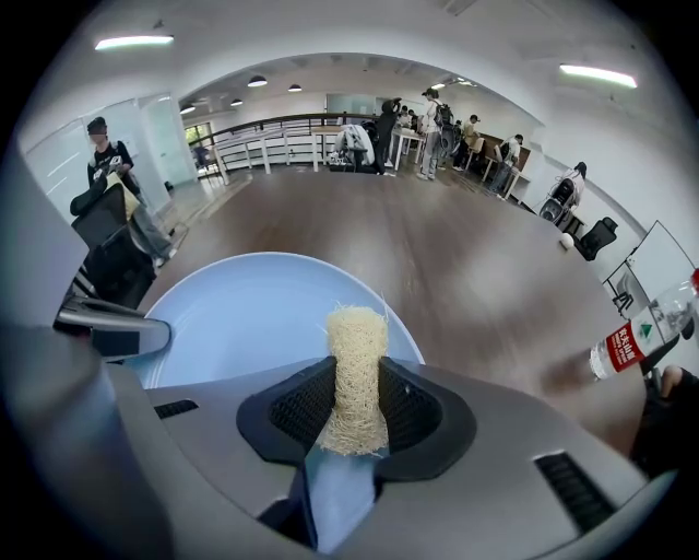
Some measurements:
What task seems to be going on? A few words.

Cleaning a plate with a loofah sponge

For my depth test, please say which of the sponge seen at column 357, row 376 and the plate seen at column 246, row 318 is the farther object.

Looks like the plate.

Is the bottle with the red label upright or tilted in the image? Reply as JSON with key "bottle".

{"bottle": "tilted"}

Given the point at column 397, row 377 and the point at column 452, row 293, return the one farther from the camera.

The point at column 452, row 293, it's more distant.

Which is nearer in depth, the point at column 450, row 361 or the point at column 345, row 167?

The point at column 450, row 361.

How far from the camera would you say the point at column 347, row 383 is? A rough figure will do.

That's 0.10 m.

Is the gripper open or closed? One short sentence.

The gripper is closed around an object.

